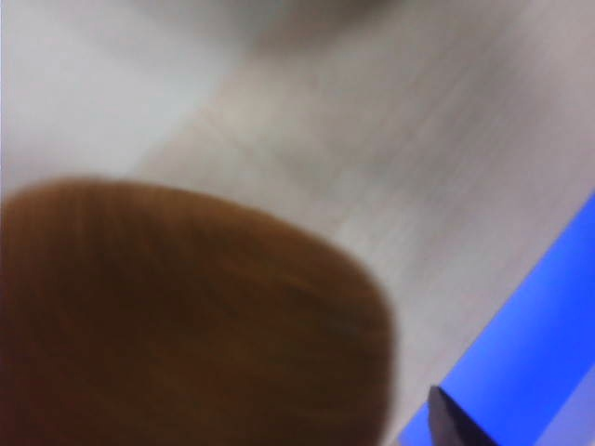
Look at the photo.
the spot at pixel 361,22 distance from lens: 10 cm
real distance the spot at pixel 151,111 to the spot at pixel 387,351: 10 cm
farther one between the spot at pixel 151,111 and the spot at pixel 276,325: The spot at pixel 276,325
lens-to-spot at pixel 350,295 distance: 12 cm
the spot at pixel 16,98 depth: 8 cm
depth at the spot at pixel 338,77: 10 cm
